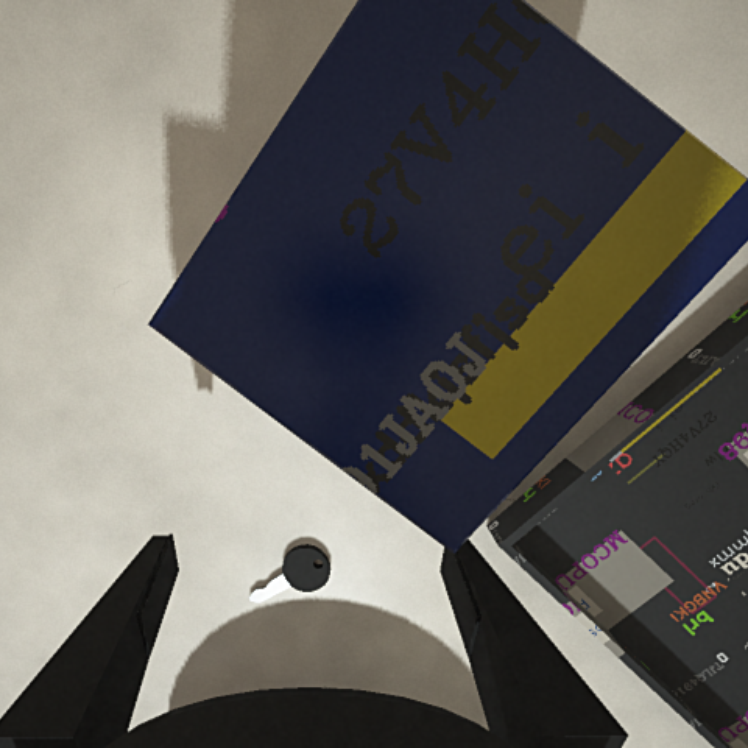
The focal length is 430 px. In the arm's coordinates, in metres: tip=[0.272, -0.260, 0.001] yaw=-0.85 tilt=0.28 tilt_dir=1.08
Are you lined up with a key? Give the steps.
Key: at (296, 572)
Where the gripper would land: (319, 498)
Offset right in the picture ≈ -0.009 m
Offset up in the picture ≈ -0.030 m
Picture right, in the arm's axes = (cos(yaw), sin(yaw)) = (cos(-0.85), sin(-0.85)) = (0.660, -0.751)
Picture up, in the arm's axes = (-sin(yaw), cos(yaw)) = (0.751, 0.660)
Move = offset right * picture right + offset up * picture up = -0.009 * (0.660, -0.751) + (-0.030) * (0.751, 0.660) = (-0.028, -0.013) m
Target = tip + move = (0.272, -0.260) + (-0.028, -0.013) = (0.244, -0.273) m
Distance to move = sqrt((-0.028)^2 + (-0.013)^2) = 0.031 m
Lined up (within 0.02 m)? 0.031 >= 0.02, so no
